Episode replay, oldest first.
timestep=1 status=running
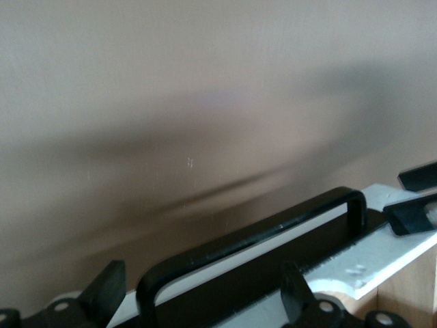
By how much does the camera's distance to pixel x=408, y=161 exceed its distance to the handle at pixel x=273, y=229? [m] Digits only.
0.331
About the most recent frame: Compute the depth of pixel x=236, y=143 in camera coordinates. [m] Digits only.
0.310
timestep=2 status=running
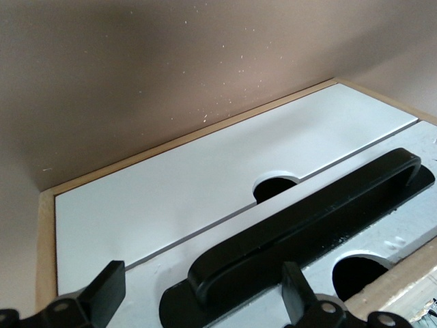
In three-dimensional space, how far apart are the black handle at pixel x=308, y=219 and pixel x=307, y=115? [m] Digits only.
0.158
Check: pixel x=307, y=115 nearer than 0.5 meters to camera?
Yes
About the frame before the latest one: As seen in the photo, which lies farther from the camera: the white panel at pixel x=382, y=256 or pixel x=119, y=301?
white panel at pixel x=382, y=256
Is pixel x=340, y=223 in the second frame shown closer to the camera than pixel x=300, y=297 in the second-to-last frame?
No
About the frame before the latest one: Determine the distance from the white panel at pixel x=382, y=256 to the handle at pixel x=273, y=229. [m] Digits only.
0.083
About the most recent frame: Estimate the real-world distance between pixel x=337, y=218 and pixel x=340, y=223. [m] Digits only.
0.006
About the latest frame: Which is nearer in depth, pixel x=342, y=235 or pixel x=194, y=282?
pixel x=194, y=282
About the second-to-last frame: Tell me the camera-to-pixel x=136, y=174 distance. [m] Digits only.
0.263
